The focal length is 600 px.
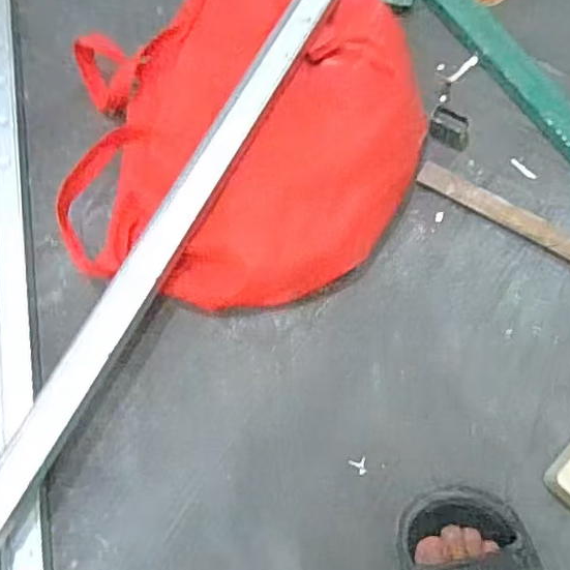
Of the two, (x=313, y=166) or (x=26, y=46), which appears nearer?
(x=313, y=166)

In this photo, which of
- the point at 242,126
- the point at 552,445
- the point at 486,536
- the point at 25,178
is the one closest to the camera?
the point at 486,536

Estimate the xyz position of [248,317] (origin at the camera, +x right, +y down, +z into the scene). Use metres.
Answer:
(-0.035, 0.035, 0.629)

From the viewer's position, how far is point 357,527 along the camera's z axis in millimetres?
556

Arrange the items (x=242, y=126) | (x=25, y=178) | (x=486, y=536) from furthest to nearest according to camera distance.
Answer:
(x=25, y=178) > (x=242, y=126) > (x=486, y=536)

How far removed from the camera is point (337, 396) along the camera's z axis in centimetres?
59.6

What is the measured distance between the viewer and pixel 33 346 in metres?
0.63

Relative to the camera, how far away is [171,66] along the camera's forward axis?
0.68 metres

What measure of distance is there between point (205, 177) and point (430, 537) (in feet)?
1.31

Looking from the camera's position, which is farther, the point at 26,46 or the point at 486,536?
the point at 26,46

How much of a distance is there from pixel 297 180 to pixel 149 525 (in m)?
0.36

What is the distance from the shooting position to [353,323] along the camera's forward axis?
618mm

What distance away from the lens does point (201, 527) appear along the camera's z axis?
0.57 metres

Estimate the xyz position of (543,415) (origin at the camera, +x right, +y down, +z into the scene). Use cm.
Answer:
(26.1, 13.2, 57.8)

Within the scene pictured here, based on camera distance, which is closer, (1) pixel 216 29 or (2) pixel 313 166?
(2) pixel 313 166

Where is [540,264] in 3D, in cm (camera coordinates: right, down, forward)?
(27.0, -2.0, 61.8)

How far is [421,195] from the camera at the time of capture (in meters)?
0.65

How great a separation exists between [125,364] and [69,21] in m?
0.43

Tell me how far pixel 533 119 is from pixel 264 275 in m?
0.35

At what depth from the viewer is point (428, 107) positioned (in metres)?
0.68

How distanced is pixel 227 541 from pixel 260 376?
0.536 ft

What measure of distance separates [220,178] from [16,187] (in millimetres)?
240

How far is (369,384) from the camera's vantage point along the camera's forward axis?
1.957 ft
